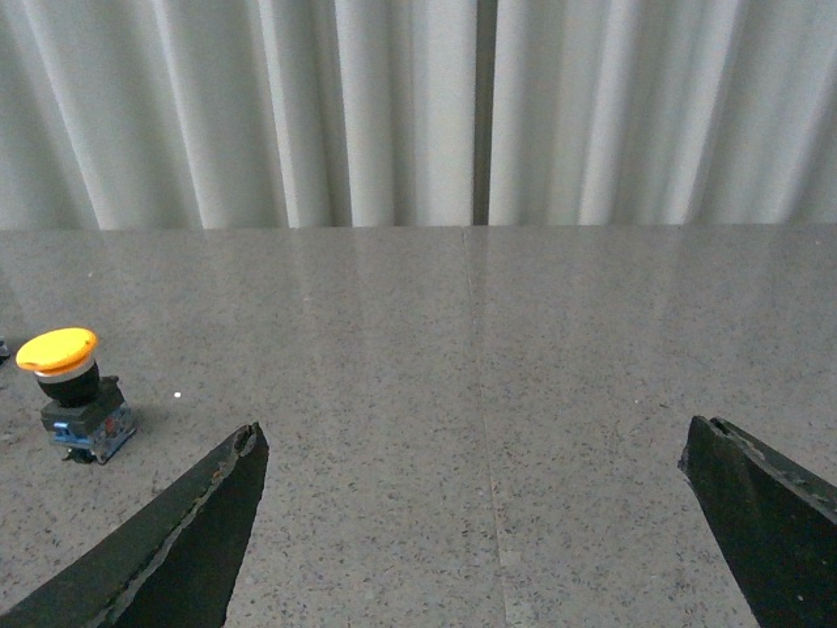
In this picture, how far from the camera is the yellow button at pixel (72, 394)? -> 29.6 cm.
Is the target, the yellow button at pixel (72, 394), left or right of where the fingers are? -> Left.
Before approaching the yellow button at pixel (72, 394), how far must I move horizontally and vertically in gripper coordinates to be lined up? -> Left by 20.7 cm; down by 11.5 cm.
